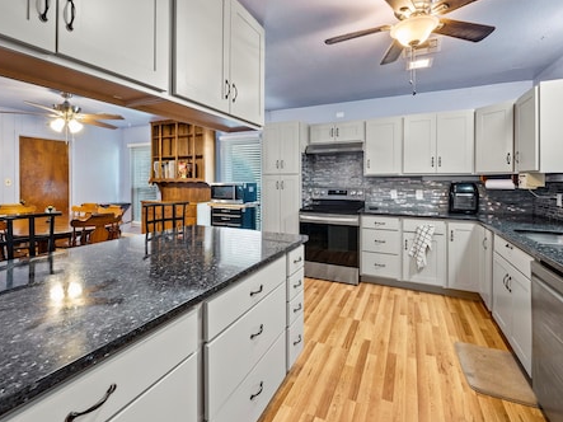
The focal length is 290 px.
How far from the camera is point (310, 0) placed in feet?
6.20

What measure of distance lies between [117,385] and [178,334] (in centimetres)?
23

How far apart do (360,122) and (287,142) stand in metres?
1.01

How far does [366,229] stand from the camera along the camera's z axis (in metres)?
3.78

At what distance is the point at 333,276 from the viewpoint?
390cm

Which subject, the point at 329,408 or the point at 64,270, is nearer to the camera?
the point at 64,270

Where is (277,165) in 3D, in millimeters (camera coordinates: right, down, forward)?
(-70, -669, 4167)

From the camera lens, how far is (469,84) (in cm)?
369

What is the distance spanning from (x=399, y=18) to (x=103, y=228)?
11.6ft

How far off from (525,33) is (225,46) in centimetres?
252

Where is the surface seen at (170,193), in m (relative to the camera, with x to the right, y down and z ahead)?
(-2.15, -0.36, 5.54)

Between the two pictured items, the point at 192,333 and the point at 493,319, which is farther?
the point at 493,319

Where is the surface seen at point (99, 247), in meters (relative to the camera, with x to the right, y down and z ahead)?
(-1.05, 0.20, 1.65)

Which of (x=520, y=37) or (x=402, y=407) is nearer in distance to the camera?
(x=402, y=407)

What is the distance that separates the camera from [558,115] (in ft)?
8.29

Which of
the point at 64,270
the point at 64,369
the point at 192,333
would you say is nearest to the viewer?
the point at 64,369

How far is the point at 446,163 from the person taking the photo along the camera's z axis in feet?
11.7

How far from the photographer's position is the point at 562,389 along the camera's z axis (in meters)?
1.52

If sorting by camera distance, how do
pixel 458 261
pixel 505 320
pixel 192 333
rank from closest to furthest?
pixel 192 333, pixel 505 320, pixel 458 261

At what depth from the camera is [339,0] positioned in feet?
6.23

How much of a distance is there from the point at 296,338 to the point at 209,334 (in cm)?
110

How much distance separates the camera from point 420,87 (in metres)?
3.78

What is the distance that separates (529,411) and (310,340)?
1.34 metres
